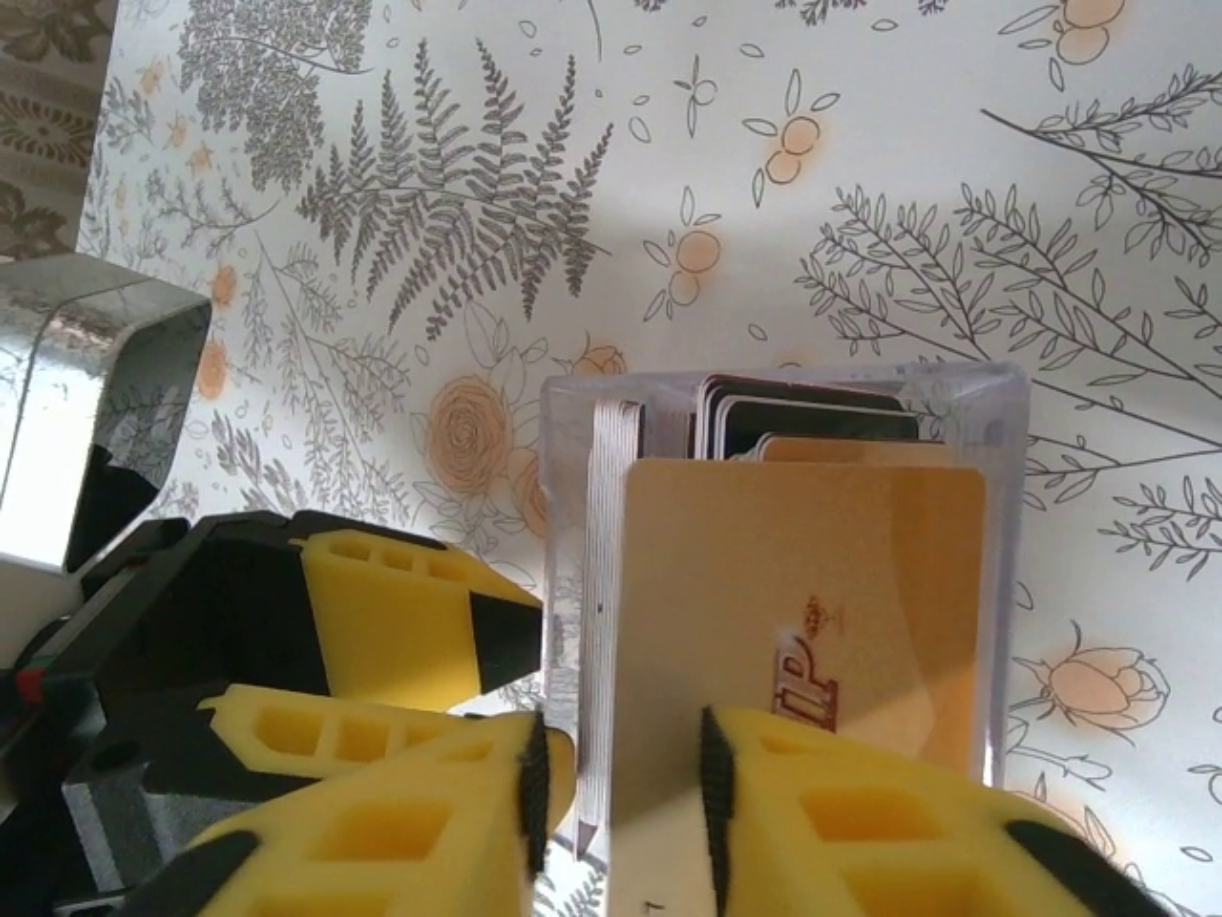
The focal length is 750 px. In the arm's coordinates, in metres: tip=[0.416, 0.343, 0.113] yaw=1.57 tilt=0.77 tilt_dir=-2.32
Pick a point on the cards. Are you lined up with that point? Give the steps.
Cards: at (821, 575)
Going straight down, the gripper lands at: (644, 733)
Error right in the image ≈ 0.019 m
Error up in the image ≈ 0.019 m
Image right, in the arm's axes = (cos(yaw), sin(yaw)) = (cos(1.57), sin(1.57)) = (0.001, 1.000)
Image up, in the arm's axes = (-sin(yaw), cos(yaw)) = (-1.000, 0.001)
Move = error right × image right + error up × image up = 0.019 × (0.001, 1.000) + 0.019 × (-1.000, 0.001) = (-0.019, 0.019) m
New position = tip + move = (0.416, 0.343) + (-0.019, 0.019) = (0.397, 0.362) m
Distance to move = √((-0.019)² + 0.019²) = 0.027 m
Lined up (within 0.02 m)? 0.027 ≥ 0.02, so no
